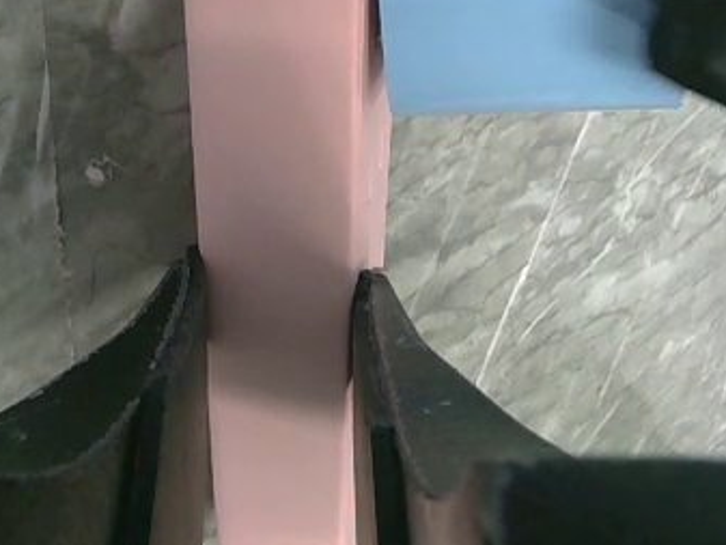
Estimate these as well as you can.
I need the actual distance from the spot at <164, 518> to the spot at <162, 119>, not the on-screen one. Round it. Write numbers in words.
Nine centimetres.
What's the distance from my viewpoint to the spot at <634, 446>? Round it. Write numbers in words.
Thirty-six centimetres.
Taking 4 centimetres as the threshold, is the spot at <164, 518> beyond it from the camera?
Yep.
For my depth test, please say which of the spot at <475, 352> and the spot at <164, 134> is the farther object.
The spot at <475, 352>.
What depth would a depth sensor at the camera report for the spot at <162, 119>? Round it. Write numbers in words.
Sixteen centimetres.
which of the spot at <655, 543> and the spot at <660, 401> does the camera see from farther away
The spot at <660, 401>.
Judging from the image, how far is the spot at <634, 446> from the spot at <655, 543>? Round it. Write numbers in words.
Thirty-five centimetres.
